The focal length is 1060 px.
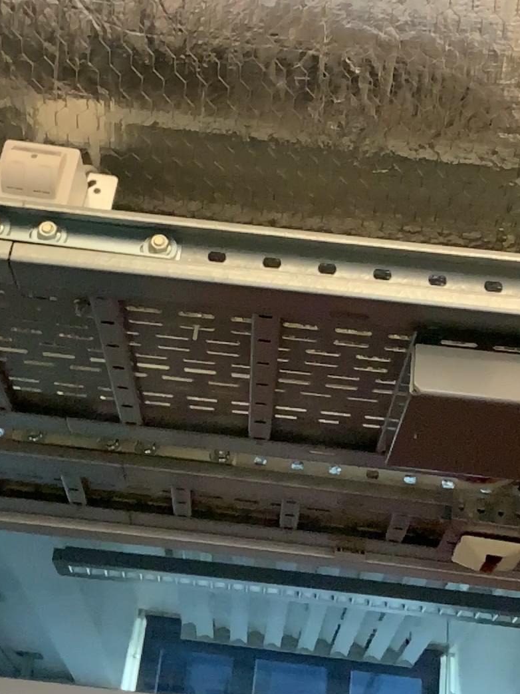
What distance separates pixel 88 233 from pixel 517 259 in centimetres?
39

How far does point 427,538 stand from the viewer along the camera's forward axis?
1434 mm

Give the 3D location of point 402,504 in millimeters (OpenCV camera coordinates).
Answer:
(178, 195, 1329)

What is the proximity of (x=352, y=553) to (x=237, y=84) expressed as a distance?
751 mm

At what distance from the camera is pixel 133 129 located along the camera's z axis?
1.06 metres

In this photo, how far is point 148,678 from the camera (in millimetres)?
2380

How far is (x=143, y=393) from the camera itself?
1.17 metres

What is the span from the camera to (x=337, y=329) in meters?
1.02

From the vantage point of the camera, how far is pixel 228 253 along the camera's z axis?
37.0 inches

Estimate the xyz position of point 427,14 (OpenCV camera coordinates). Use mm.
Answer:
(154, -305, 969)

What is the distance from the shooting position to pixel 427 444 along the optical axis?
1.02 m

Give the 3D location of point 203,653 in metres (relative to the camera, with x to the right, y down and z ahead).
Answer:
(-0.13, 0.68, 2.37)

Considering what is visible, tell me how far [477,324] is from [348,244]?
5.3 inches

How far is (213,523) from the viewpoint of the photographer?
59.8 inches

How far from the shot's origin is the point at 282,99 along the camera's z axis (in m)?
1.00
